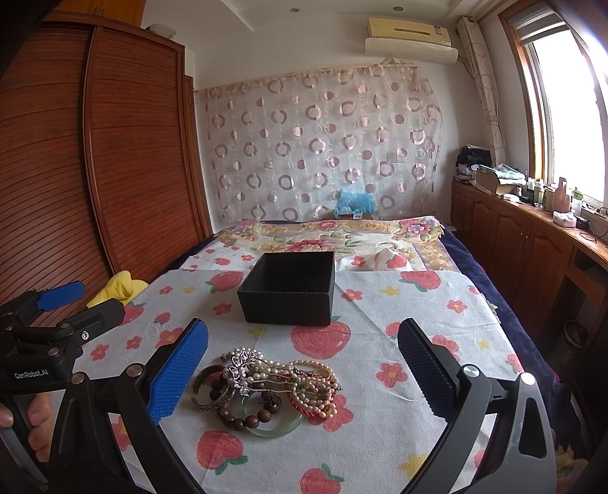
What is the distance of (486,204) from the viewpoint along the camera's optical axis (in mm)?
1319

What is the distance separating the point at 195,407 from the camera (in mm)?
201

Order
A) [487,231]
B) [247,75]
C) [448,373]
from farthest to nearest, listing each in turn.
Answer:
[247,75], [487,231], [448,373]

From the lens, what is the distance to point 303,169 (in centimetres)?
207.8

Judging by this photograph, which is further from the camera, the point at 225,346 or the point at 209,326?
the point at 209,326

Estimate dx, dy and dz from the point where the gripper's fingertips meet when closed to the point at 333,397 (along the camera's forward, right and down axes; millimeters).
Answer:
(80, 30, 109)

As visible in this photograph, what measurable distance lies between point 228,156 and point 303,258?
2110 mm

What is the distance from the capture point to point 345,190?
2123mm

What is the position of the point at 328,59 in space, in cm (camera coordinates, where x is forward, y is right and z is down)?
(159.0, 23.4, -181.4)

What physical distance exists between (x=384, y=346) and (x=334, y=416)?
0.372 feet

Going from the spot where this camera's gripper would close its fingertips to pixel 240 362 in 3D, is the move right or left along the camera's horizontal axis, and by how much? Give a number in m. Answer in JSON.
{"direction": "left", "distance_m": 0.069}

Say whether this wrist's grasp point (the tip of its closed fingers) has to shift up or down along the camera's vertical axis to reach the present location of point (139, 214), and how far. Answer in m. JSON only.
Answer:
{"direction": "up", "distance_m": 0.235}

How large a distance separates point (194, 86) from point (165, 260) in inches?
78.97

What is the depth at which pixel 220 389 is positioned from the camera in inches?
8.77

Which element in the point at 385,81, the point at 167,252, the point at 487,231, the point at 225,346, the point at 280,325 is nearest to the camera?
the point at 225,346

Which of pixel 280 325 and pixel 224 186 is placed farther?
pixel 224 186

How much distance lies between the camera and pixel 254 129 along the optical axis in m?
1.969

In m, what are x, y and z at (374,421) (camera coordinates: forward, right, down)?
(0.178, 0.069, 0.160)

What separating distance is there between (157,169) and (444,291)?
1.312 metres

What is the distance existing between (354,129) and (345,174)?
1.441 feet

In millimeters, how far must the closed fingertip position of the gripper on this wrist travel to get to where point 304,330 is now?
196

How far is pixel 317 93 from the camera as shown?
1748 mm

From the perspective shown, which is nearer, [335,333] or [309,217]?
[335,333]

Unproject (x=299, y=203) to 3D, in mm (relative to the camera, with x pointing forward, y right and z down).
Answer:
(2226, -35, -504)

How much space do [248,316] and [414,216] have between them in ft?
6.953

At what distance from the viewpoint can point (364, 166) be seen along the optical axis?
1998 millimetres

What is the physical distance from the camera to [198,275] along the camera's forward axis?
1.614 ft
